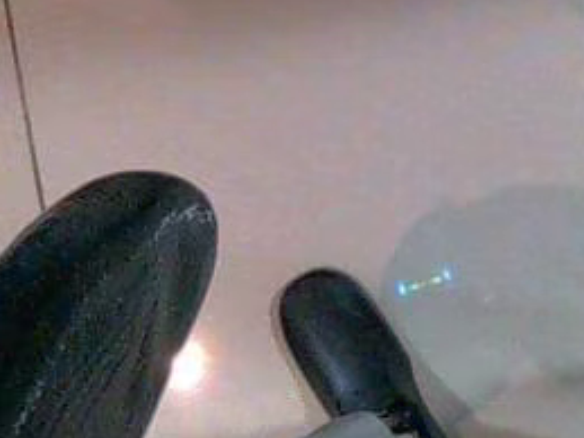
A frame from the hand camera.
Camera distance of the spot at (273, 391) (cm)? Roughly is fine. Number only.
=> 68
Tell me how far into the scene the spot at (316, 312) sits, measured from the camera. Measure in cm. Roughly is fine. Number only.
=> 65
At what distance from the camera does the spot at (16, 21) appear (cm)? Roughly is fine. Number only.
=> 68
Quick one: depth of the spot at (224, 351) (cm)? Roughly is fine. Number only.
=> 68
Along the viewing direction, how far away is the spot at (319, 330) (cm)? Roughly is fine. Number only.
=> 65
